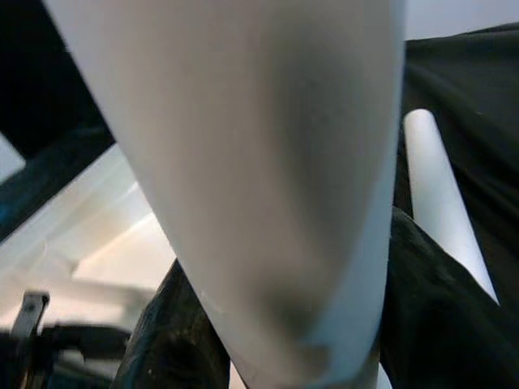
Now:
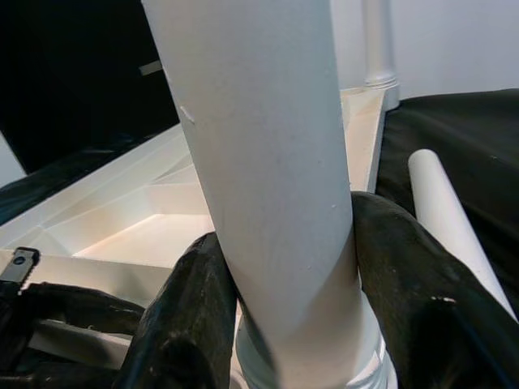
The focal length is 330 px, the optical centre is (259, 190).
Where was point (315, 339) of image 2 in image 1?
out of view
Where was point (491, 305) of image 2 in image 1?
on the gripper
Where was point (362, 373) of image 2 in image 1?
out of view
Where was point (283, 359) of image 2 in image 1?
out of view
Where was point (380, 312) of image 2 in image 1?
on the gripper
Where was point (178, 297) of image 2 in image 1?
on the gripper
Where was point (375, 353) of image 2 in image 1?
out of view
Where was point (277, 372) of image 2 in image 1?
out of view
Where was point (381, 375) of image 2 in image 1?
out of view
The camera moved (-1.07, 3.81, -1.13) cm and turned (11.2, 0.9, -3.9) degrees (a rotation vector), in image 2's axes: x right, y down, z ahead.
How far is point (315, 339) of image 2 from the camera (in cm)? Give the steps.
In image 1: out of view, so can't triangulate
Depth ≈ 8.0 cm
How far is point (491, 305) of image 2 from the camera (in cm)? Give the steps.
In image 1: it moves with the camera, so can't triangulate
Depth ≈ 5.8 cm
